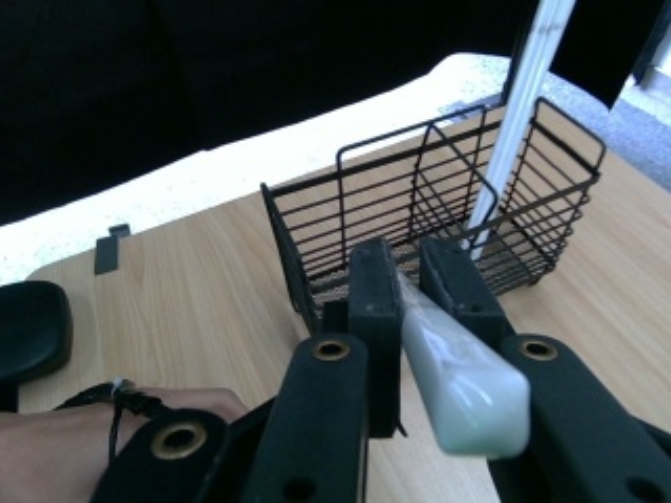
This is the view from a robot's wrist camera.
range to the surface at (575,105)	160 cm
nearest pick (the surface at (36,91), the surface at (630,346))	The surface at (630,346)
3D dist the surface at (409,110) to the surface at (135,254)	138 cm
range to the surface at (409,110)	163 cm
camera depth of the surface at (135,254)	44 cm
